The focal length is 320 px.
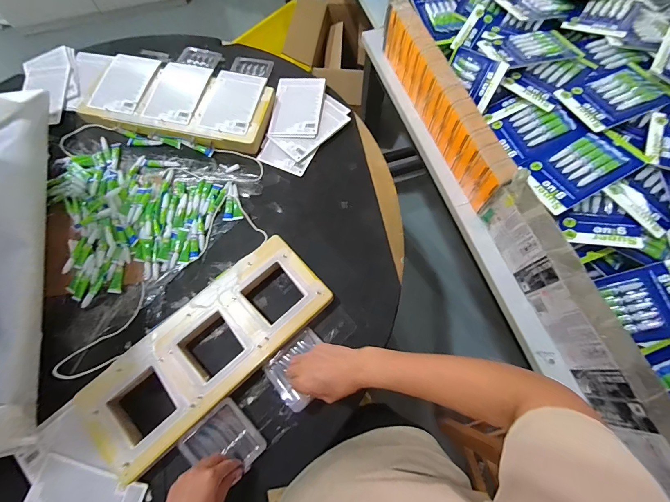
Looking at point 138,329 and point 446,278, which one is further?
point 446,278

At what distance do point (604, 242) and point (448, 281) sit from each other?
1.056 metres

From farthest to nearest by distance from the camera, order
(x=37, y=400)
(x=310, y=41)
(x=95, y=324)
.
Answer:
(x=310, y=41) → (x=95, y=324) → (x=37, y=400)

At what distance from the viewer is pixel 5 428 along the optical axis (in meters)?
0.473

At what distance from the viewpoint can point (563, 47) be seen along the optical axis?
625mm

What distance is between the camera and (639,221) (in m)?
0.517

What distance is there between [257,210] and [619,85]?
723 millimetres

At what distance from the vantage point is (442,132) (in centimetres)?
68.7

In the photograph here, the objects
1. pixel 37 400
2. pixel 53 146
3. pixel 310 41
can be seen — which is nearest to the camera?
pixel 37 400

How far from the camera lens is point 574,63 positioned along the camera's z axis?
2.005 feet

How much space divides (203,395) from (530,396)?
0.464 m

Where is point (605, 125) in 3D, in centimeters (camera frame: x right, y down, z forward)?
(48.1, -22.2, 56.0)

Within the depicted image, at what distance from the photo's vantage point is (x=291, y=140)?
2.343 ft

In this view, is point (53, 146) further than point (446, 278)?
No

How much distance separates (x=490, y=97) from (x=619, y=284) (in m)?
0.411

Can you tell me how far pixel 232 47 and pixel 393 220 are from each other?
2.128 ft

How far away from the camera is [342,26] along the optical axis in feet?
4.781

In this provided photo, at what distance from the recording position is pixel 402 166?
142.1 centimetres

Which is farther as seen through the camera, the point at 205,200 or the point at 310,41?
the point at 310,41

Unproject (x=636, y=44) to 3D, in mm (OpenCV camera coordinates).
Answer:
(586, -402, 612)

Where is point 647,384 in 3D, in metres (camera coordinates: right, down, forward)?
(0.448, 0.191, 0.452)

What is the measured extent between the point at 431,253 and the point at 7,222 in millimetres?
1508

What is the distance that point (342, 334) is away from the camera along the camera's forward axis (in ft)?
1.921
